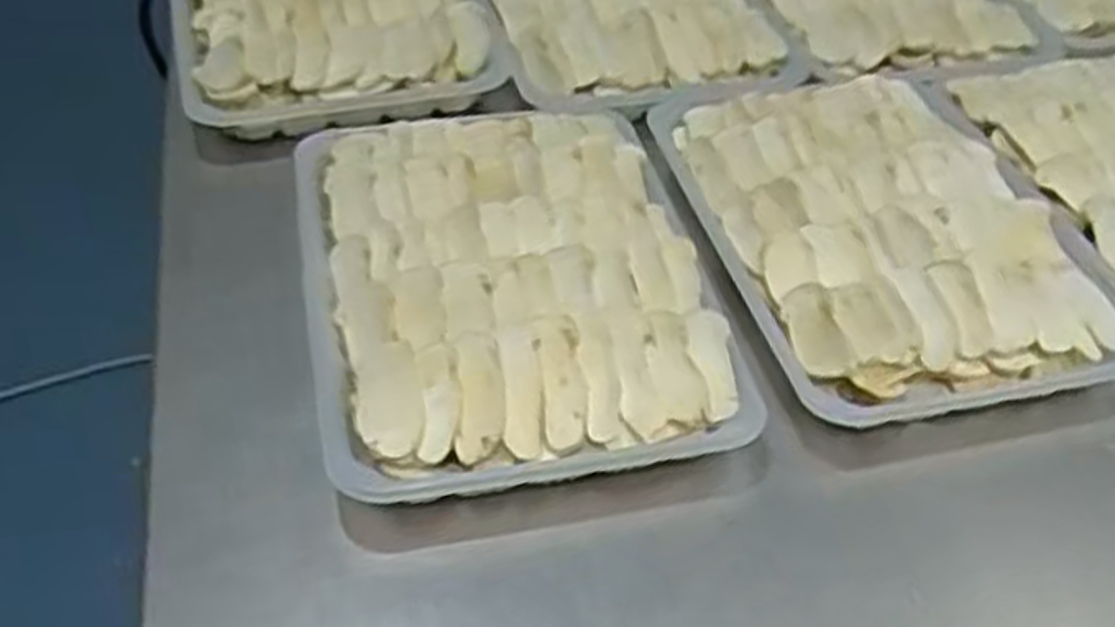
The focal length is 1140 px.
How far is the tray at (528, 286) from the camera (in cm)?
48.7
